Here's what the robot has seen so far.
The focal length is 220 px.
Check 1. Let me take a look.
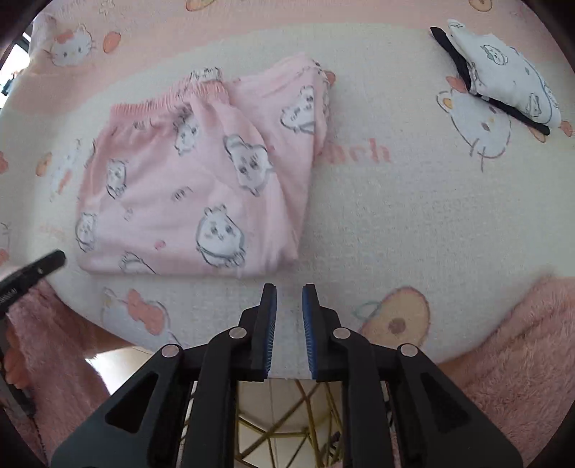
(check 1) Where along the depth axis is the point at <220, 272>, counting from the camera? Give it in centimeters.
It's 14.6 cm away.
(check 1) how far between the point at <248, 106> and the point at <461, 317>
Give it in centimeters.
Roughly 25.6 cm in a straight line.
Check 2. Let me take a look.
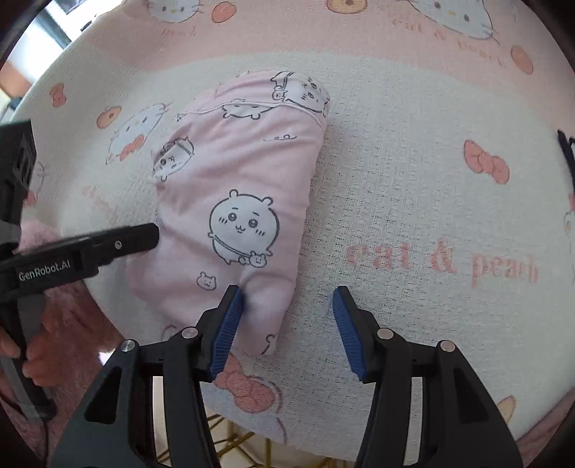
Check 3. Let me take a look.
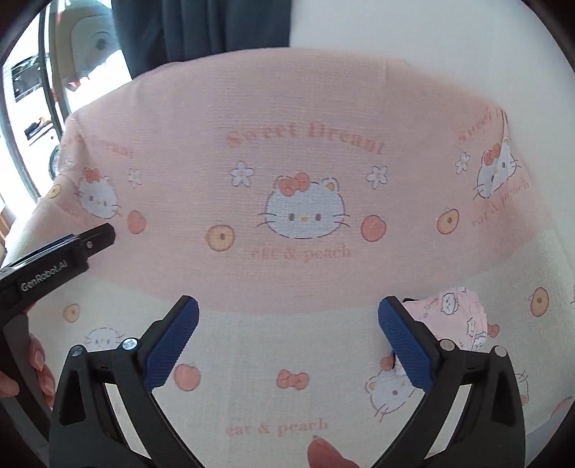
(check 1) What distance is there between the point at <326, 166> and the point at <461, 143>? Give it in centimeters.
Approximately 14.1 cm.
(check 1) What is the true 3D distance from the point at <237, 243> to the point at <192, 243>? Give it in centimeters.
I'd say 3.7 cm.
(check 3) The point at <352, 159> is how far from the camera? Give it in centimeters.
Around 44.0 cm.
